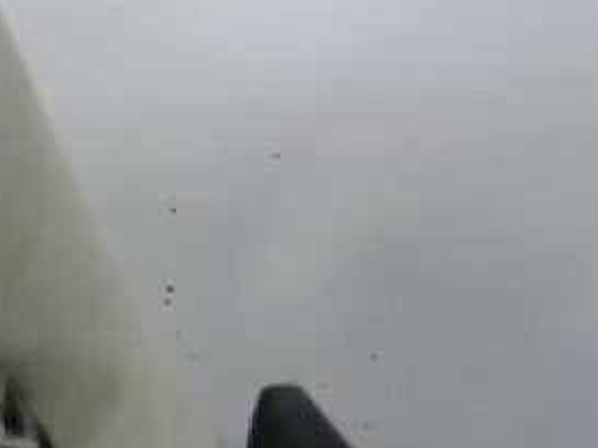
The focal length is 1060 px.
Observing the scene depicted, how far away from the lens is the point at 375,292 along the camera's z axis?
0.793ft

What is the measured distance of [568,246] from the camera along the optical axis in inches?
9.64

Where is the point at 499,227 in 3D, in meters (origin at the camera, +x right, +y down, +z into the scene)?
(0.044, 0.001, 0.249)

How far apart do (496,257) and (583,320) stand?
0.89 inches

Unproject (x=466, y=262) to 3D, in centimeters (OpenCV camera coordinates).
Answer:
(3.7, 0.9, 24.4)

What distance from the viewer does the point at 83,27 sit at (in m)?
0.291

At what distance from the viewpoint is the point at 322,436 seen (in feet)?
0.346

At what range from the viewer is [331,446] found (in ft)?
0.339

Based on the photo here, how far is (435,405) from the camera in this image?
22.6cm

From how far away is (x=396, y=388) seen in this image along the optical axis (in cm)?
22.9

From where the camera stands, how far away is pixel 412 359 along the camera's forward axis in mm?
232

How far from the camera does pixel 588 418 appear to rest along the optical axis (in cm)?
22.3

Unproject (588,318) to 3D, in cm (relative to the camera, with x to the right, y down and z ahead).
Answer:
(6.0, 2.0, 23.5)
